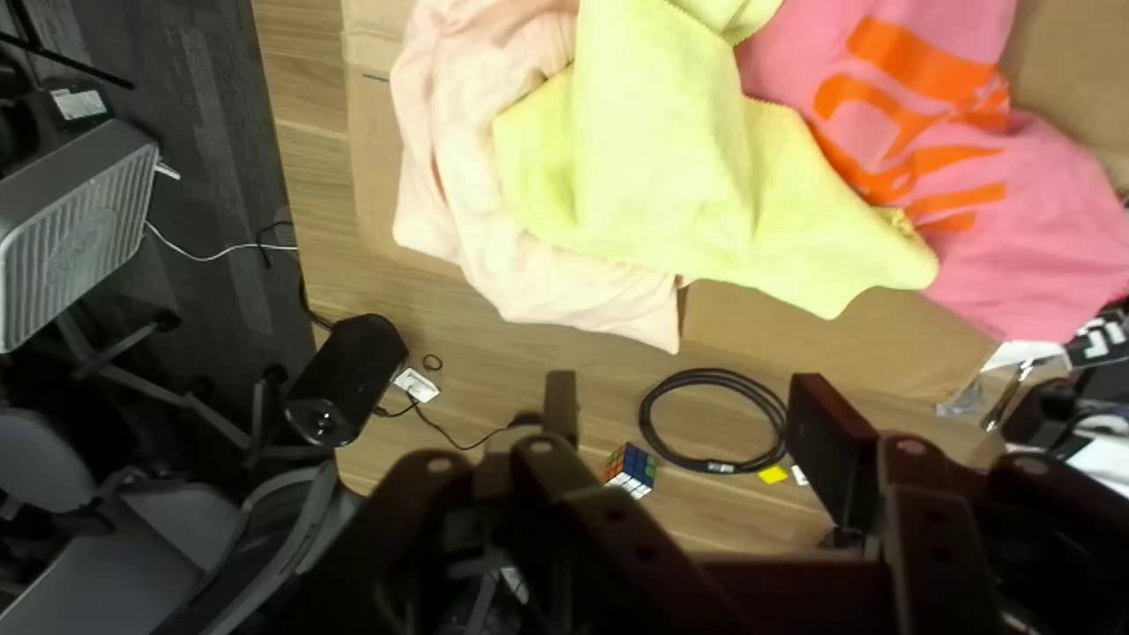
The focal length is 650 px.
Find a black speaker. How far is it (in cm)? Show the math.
Pixel: (349, 378)
Endpoints: (305, 440), (385, 319)
Span in the image = √((385 − 305)² + (440 − 319)²) = 145 px
Real span ≈ 20.2 cm
Distance from the camera = focal length × real span / span in the image = 650 × 20.2 / 145 = 90.6 cm
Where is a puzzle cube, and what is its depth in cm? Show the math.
Pixel: (630, 467)
Endpoints: (609, 460), (655, 480)
Span in the image = √((655 − 609)² + (480 − 460)²) = 50 px
Real span ≈ 7.8 cm
Distance from the camera = focal length × real span / span in the image = 650 × 7.8 / 50 = 101.4 cm
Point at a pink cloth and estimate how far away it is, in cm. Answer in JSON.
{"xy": [1050, 203], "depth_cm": 34.5}
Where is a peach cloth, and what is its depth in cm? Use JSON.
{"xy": [529, 273], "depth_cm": 40.2}
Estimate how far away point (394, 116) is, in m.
0.43
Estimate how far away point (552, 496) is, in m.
0.10
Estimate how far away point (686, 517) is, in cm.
110.5
